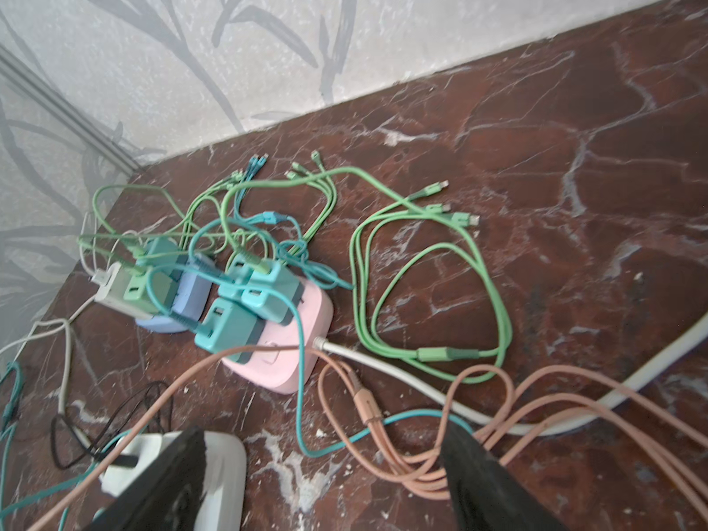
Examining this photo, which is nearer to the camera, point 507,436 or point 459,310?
point 507,436

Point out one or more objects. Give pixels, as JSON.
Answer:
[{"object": "green cables", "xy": [435, 284]}]

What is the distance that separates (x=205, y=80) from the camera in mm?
513

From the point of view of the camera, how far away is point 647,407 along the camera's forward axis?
18.1 centimetres

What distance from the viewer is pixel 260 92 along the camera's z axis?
0.513 meters

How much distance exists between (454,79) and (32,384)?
75.9 cm

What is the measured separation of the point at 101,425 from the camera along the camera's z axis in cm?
33.3

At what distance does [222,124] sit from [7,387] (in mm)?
596

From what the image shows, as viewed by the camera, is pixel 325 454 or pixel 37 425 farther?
pixel 37 425

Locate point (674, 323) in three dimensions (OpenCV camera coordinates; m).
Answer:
(0.188, 0.032, 0.203)

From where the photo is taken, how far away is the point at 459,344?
9.37 inches

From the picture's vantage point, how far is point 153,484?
64 millimetres

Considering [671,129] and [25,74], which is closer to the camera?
[671,129]

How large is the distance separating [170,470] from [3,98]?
89.3 centimetres

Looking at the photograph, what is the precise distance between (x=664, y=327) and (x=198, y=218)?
1.724ft

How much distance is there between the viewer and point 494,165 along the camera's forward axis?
0.996 ft

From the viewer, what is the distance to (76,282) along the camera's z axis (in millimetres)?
539

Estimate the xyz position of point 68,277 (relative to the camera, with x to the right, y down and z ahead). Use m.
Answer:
(-0.601, 0.022, 0.564)
